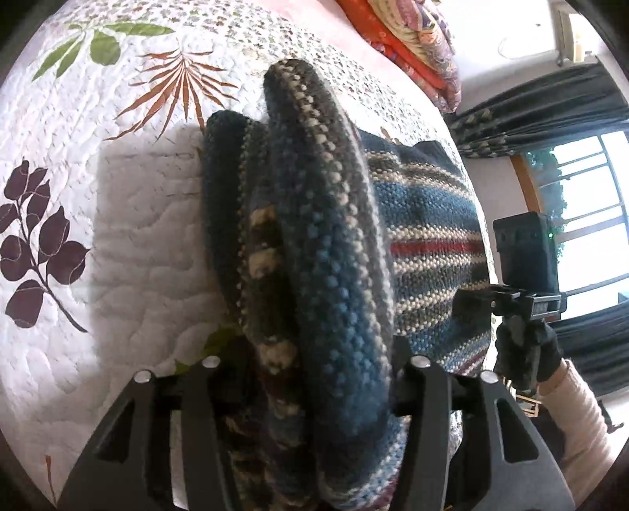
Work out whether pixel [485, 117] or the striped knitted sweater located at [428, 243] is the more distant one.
pixel [485, 117]
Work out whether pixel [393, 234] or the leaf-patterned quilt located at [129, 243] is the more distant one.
pixel [393, 234]
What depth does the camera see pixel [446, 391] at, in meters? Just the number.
0.060
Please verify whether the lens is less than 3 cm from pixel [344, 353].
No
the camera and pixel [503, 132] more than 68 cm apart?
Yes
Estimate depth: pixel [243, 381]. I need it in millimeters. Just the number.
74
